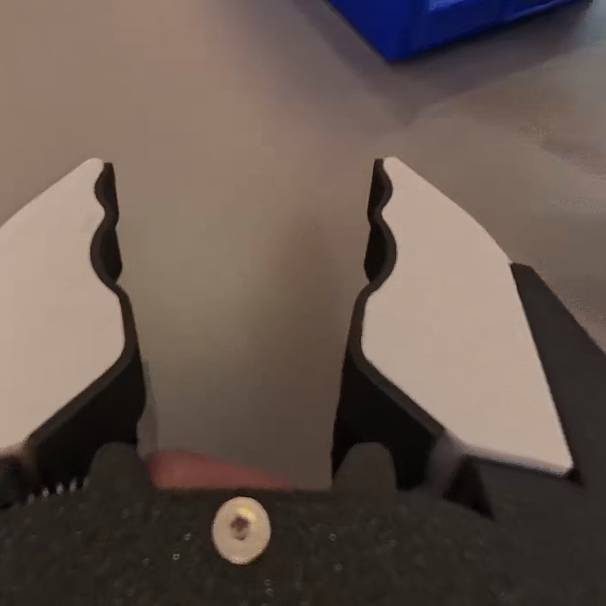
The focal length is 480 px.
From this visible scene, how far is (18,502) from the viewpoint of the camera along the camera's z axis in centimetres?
6.4

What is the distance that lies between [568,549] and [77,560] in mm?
51

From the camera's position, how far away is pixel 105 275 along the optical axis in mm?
88

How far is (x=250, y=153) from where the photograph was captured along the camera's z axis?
232 millimetres

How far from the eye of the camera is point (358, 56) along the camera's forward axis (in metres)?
0.272

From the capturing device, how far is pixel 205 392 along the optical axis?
18.8 centimetres

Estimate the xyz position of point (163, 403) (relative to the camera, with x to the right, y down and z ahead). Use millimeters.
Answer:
(-52, 34, 183)

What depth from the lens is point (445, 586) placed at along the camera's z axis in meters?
0.054

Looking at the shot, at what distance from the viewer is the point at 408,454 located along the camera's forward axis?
0.076 metres

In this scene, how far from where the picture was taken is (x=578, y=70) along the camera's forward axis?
290mm

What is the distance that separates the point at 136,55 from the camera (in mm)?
248

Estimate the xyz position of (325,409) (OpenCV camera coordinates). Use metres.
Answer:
(0.006, 0.036, 0.192)

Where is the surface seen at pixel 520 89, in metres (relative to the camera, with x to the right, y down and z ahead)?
(0.126, -0.127, 0.277)
